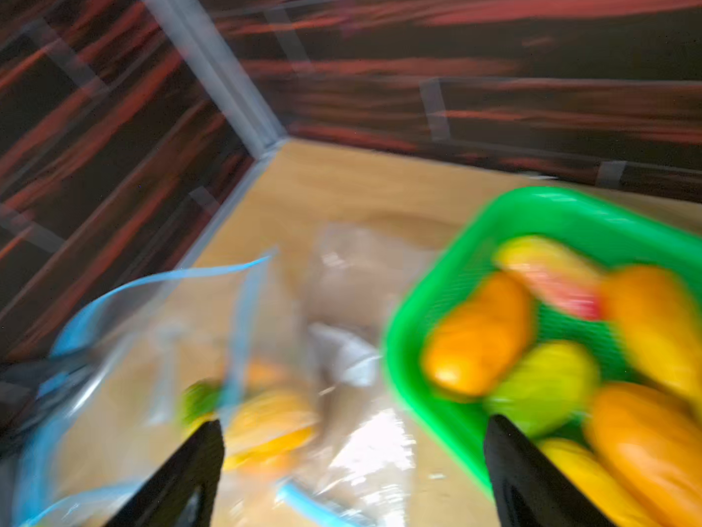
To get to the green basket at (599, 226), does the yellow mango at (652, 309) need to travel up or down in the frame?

up

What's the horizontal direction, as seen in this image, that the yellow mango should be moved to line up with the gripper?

left

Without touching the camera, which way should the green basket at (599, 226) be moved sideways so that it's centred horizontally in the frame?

left

